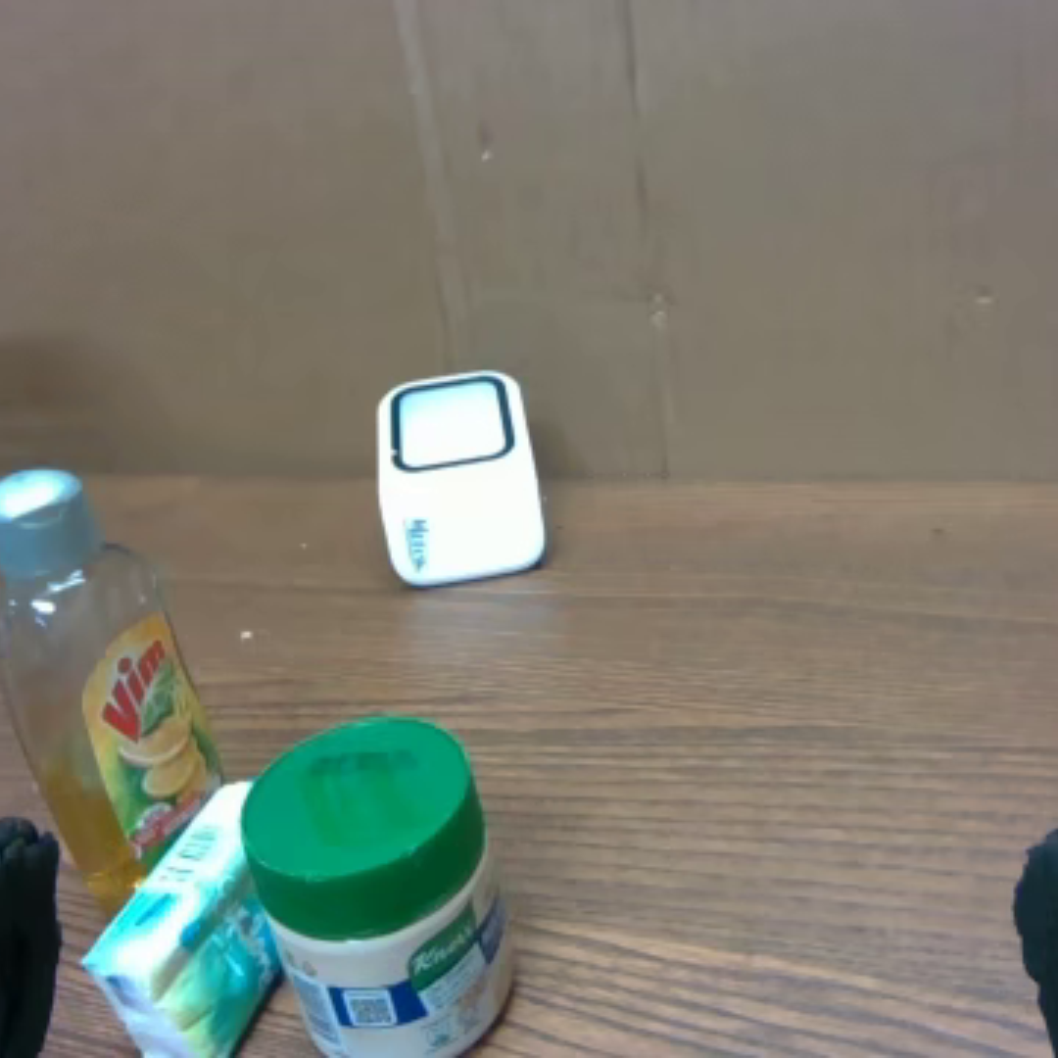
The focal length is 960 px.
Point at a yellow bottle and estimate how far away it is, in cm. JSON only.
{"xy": [89, 662], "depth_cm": 30.5}
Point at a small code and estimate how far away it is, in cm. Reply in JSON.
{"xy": [312, 994], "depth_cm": 26.6}
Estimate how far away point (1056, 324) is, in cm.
53.9
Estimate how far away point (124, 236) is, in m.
0.71
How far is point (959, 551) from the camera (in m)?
0.52
